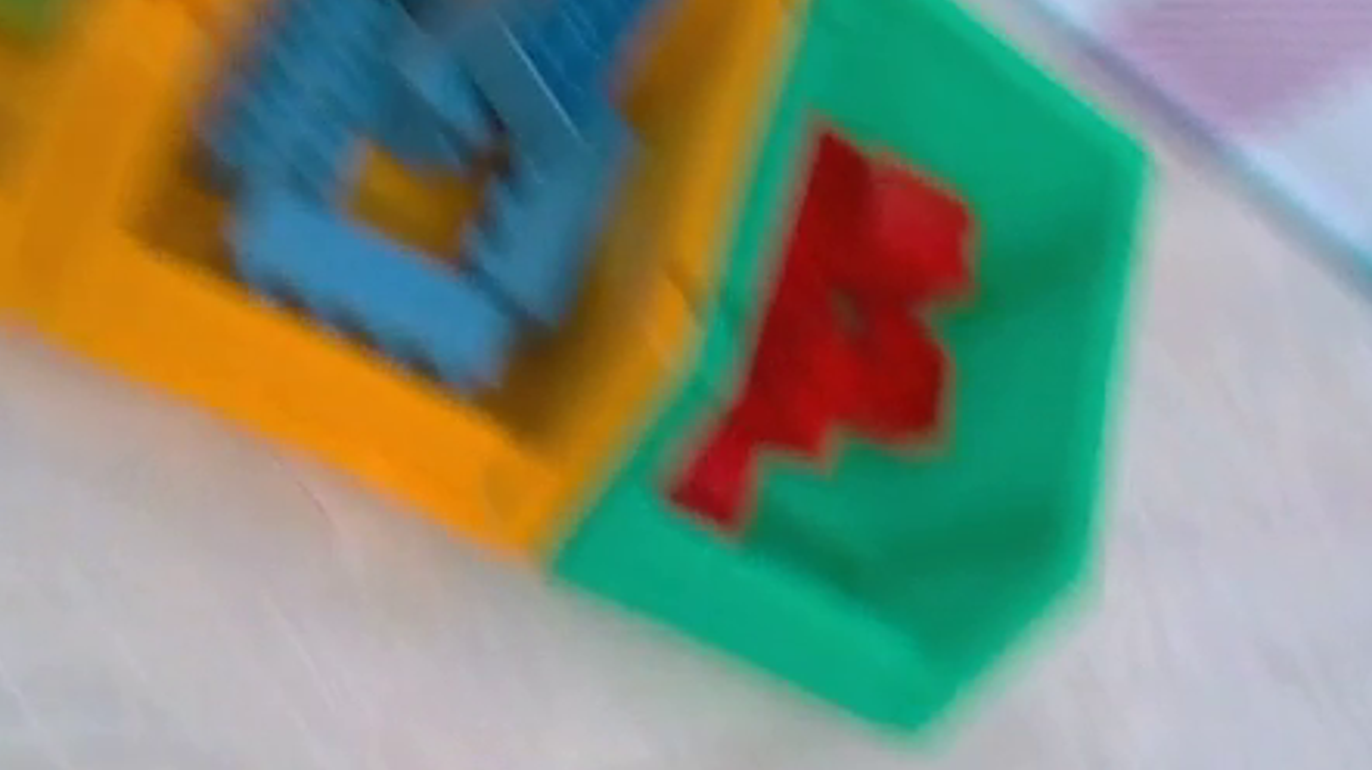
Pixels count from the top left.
- whats closer to the camera the bins or the green bin
= bins
- Please tell me how long the green bin is. In millimeters, please. Number only.
= 183
